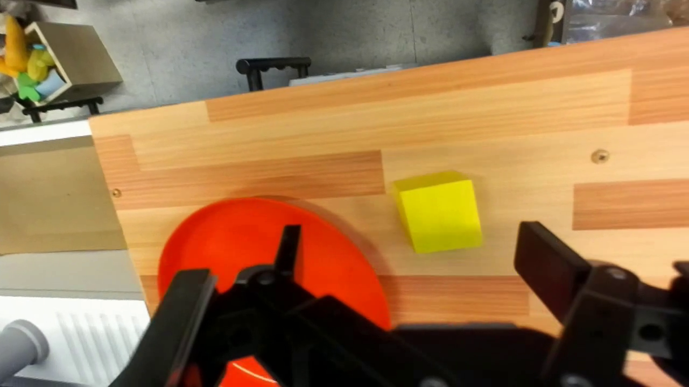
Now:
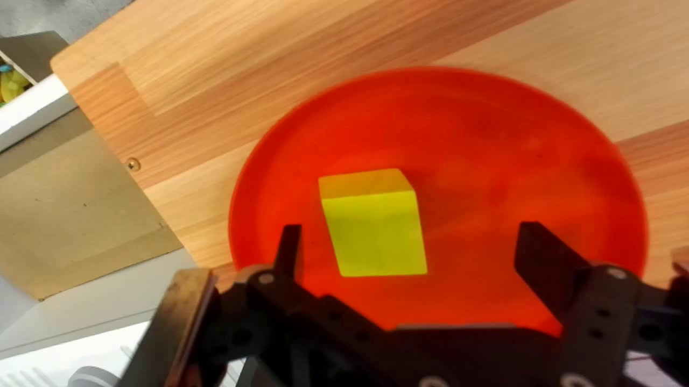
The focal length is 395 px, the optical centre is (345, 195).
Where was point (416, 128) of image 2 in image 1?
hidden
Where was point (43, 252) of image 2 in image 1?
[19, 218]
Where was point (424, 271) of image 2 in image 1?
hidden
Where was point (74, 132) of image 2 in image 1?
[83, 144]
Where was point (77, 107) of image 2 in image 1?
hidden
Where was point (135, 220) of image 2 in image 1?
[102, 218]
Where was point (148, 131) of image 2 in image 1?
[134, 177]
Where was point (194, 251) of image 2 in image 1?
[134, 260]
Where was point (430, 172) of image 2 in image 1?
hidden
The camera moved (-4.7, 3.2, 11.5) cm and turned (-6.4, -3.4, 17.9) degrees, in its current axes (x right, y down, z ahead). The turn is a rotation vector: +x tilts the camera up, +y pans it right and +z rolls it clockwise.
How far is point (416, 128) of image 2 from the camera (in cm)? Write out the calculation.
In image 1: hidden, so can't triangulate
Depth ≈ 17.0 cm
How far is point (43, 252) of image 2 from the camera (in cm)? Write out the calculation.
In image 1: (19, 218)
Lens distortion: small
With the camera's turn undone = (19, 218) rotated by (6.4, 3.4, -17.9) degrees = (75, 265)
Parallax in x = 75 − 43 = 32 px
Pixels from centre = 75 − 345 = -270 px
Depth = (focal length × move right − pixels from centre × move ahead) ÷ parallax = (395 × (-4.7) − (-270) × 11.5) ÷ 32 = (-1856.5 − (-3105)) ÷ 32 = 1248.5 ÷ 32 = 39.0 cm
